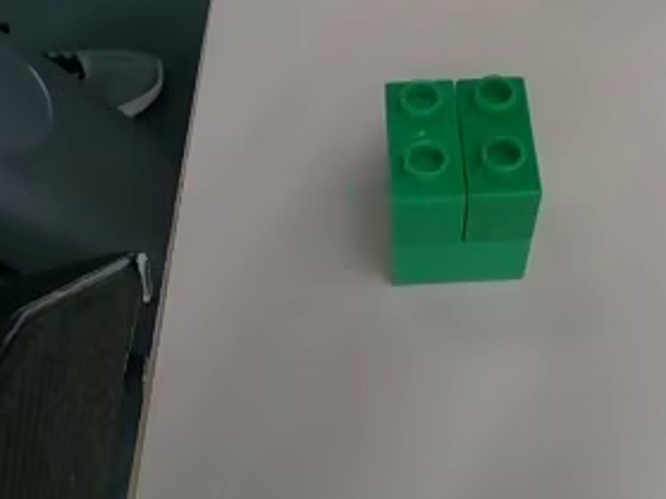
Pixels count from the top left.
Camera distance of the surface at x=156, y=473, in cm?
19.3
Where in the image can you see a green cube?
x=452, y=180
